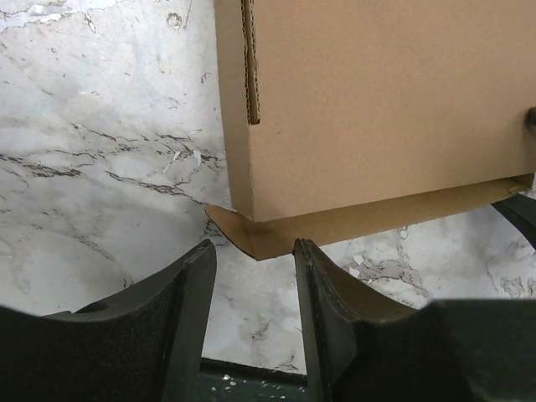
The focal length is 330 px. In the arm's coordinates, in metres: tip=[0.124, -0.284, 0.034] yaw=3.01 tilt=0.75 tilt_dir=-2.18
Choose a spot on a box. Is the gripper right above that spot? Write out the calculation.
Box: at (373, 115)
Going straight down, the gripper lands at: (250, 241)
Gap right in the image ≈ 0.055 m
Gap up in the image ≈ 0.058 m
Image right, in the arm's axes = (cos(yaw), sin(yaw)) = (cos(3.01), sin(3.01)) = (-0.991, 0.131)
Image up, in the arm's axes = (-sin(yaw), cos(yaw)) = (-0.131, -0.991)
Move = gap right × image right + gap up × image up = 0.055 × (-0.991, 0.131) + 0.058 × (-0.131, -0.991) = (-0.062, -0.050) m
New position = tip + move = (0.124, -0.284) + (-0.062, -0.050) = (0.062, -0.334) m
Length of the move = √((-0.062)² + (-0.050)²) = 0.080 m
Lined up (within 0.02 m)? 0.080 ≥ 0.02, so no
